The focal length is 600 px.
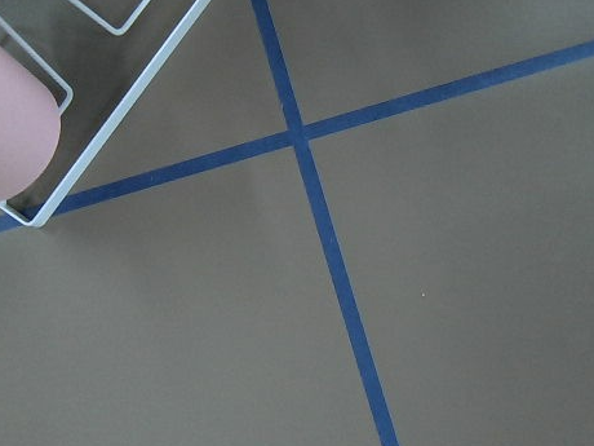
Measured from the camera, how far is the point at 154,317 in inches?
14.55

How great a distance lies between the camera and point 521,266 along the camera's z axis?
0.366 m

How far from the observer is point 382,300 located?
0.367 meters

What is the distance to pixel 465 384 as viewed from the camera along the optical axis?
0.361m

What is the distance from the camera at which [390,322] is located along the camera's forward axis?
0.365m

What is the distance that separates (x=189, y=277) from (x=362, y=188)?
4.75 inches

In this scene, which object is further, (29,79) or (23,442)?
(23,442)

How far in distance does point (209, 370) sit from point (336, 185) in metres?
0.138

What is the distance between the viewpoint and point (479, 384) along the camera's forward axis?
36.1 centimetres

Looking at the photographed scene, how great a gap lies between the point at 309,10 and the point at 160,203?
0.154 meters

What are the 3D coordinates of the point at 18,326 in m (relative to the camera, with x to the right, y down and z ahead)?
(-0.173, 0.064, 0.372)

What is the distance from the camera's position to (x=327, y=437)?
14.20 inches

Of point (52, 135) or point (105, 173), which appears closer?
point (52, 135)

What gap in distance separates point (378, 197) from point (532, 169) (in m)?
0.096

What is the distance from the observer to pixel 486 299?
1.196ft

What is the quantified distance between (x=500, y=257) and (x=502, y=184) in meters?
0.045

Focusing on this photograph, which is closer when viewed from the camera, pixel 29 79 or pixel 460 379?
pixel 29 79

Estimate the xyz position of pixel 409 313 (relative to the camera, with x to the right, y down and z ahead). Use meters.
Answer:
(0.069, 0.055, 0.365)

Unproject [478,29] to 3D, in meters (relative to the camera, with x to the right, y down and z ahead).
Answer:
(0.114, -0.122, 0.378)

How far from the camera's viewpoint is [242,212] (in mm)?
373

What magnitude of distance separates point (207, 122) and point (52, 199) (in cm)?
10.7
